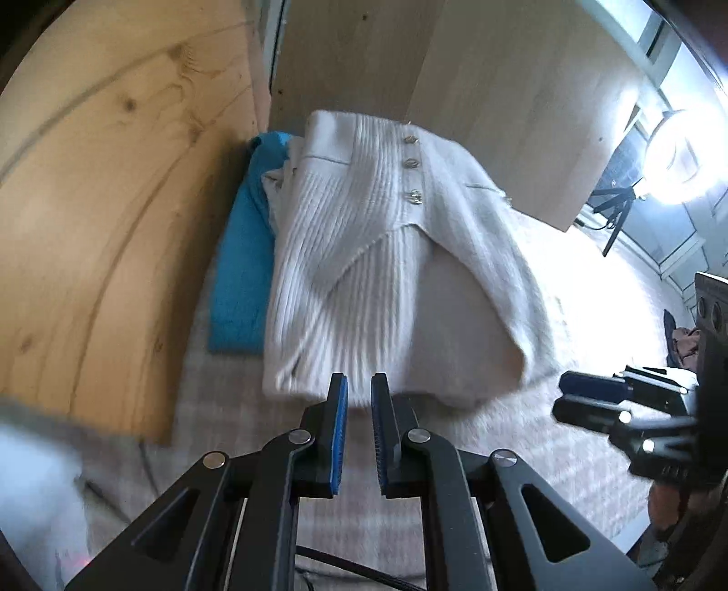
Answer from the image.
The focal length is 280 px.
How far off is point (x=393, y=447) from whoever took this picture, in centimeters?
7.3 centimeters.
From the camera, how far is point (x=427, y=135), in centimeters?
22.3 centimeters.
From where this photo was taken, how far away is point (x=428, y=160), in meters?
0.203 meters.
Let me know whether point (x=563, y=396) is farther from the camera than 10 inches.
No.
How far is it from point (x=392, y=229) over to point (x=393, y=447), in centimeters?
13.1 centimeters.
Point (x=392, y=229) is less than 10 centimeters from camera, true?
No.
